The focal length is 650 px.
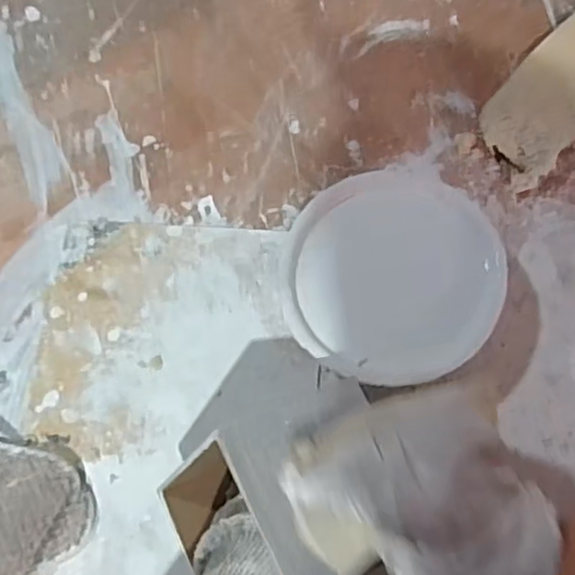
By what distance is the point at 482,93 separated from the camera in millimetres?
603

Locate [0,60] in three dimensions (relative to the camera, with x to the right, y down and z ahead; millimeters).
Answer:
(-271, -220, 680)

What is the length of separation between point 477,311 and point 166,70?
1.250 feet

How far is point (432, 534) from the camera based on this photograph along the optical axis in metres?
0.30

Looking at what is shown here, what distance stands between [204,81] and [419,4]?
0.23 meters

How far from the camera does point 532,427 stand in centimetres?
50.0

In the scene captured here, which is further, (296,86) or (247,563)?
(296,86)

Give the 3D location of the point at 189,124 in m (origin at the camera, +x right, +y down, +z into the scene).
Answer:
(-0.088, -0.152, 0.627)

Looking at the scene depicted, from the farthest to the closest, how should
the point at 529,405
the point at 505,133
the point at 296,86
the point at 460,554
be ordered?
the point at 296,86 → the point at 505,133 → the point at 529,405 → the point at 460,554

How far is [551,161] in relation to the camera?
555mm

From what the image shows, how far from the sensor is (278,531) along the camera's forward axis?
1.196ft

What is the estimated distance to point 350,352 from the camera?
1.619 ft

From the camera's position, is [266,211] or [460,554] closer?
[460,554]

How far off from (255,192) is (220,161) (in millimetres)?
46

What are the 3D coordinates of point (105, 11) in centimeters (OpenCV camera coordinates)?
(-17.6, -27.4, 68.0)

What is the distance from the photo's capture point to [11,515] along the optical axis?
505mm

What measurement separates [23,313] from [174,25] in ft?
1.01

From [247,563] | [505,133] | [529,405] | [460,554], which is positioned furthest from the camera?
[505,133]

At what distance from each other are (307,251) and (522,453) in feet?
0.77

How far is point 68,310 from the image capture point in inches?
22.85

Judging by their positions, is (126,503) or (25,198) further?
(25,198)

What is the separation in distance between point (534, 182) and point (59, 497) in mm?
458

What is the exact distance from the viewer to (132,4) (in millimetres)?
680
